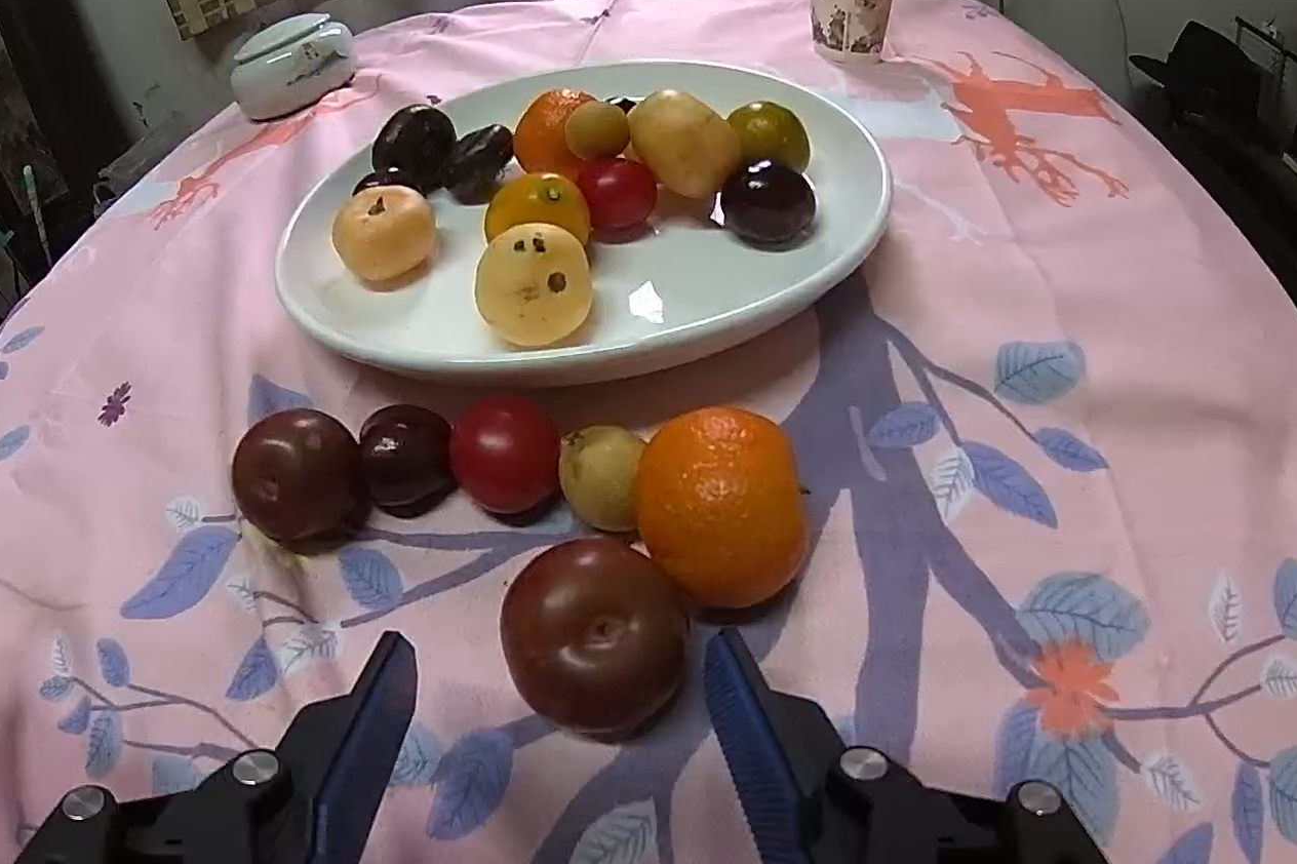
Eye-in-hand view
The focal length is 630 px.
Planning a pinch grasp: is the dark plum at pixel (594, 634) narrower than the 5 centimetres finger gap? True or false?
True.

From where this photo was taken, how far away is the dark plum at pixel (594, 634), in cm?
11.7

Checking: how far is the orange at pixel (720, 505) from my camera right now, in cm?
12.5

